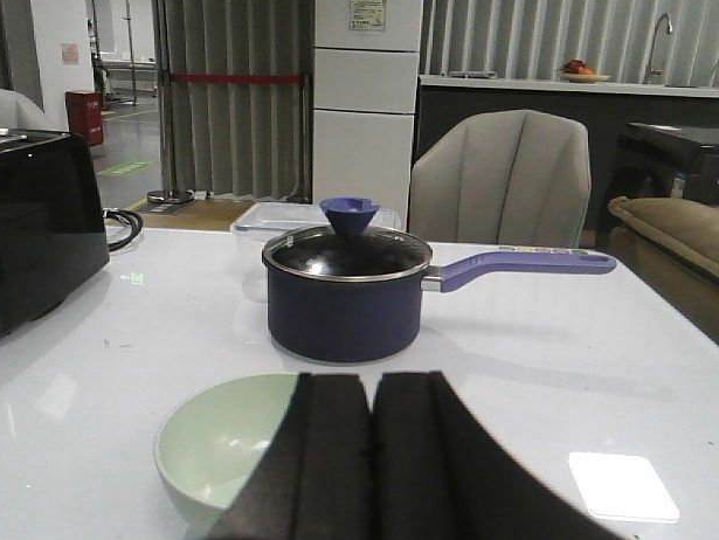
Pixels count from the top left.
Estimate how far from the lens the spot at pixel (159,254) is. Give it in centimetres. A rough figure will do. Leave out the unit. 82
Estimate the true distance between the spot at pixel (159,254) and the spot at pixel (597,289). Give it in centimetres. A rough figure will do. Leave out the unit. 60
How far does the camera sit from the spot at pixel (580,227) in centimetres? A rough figure will do. Leave out the unit. 139
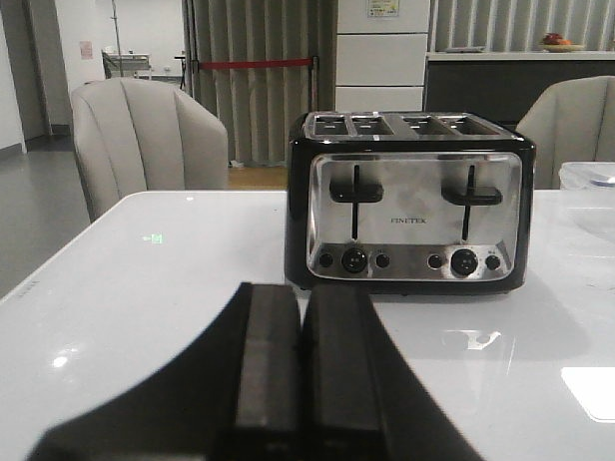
Estimate how far from the lens the spot at pixel (599,101) is. Give it in centimetres. A rough figure will do. Leave out the unit. 159
Estimate the true distance between the spot at pixel (370,16) and the spot at pixel (243,200). Give it in centimetres. A rough figure will do. Leave out the unit. 263
How far does the camera sit from the spot at pixel (195,414) in centimetres? A rough figure will do. Leave out the unit. 7
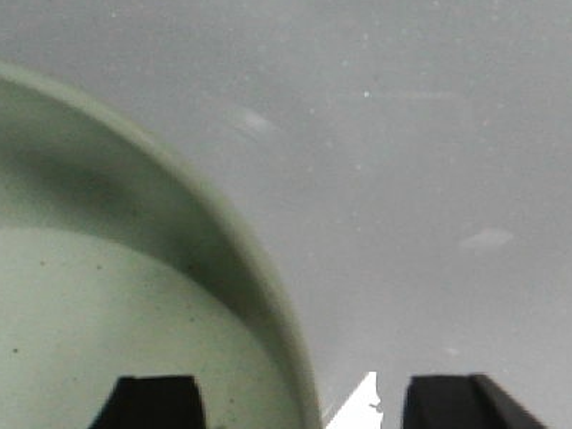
Estimate how far from the lens the spot at pixel (22,133) is. Give it in centimetres. A rough figure will do. Leave out the unit. 14
Estimate the true distance between the spot at pixel (22,133) and the spot at pixel (149,351). Give it in centimetres. A rough figure will do. Leave out the unit. 6
How far does the camera sit from the spot at pixel (15,373) in centimetres? A rough figure will do. Leave out the unit. 17
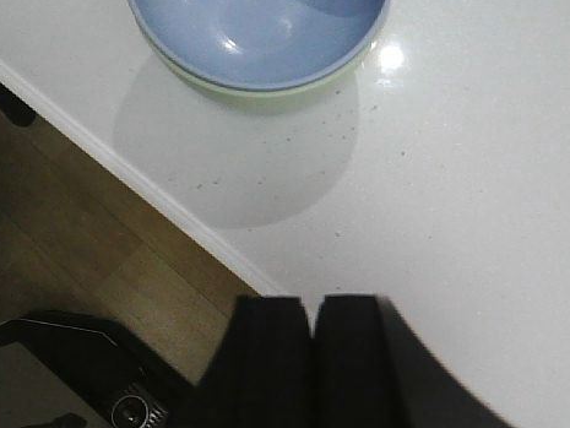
Estimate how far from the lens the spot at pixel (19,64) is. Give it in centimetres. A rough figure will do. Leave out the unit. 36
Estimate the true distance between the spot at pixel (97,236) and the spot at pixel (237,91). Give it in centimetres. A rough figure will do. Leave out the unit. 94
How far does the camera sit from the spot at pixel (14,243) in centimetres? A rough figure will do. Leave out the unit. 117
